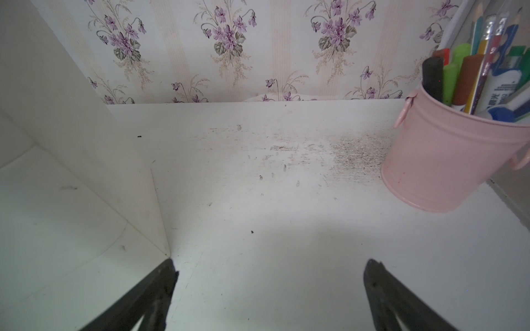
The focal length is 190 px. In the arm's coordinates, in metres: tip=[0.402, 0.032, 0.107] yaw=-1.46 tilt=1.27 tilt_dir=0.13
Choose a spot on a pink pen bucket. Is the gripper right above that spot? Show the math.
Pink pen bucket: at (441, 160)
Where the gripper would land: (275, 313)
Error right in the picture ≈ 0.175 m
Error up in the picture ≈ 0.106 m
Picture right, in the arm's axes = (cos(yaw), sin(yaw)) = (cos(-1.46), sin(-1.46)) = (0.111, -0.994)
Picture up, in the arm's axes = (-sin(yaw), cos(yaw)) = (0.994, 0.111)
Move = error right · picture right + error up · picture up = 0.175 · (0.111, -0.994) + 0.106 · (0.994, 0.111) = (0.125, -0.162) m
New position = tip + move = (0.402, 0.032) + (0.125, -0.162) = (0.527, -0.130) m
Length of the move = √(0.125² + (-0.162)²) = 0.205 m
Lined up (within 0.02 m)? 0.205 ≥ 0.02, so no
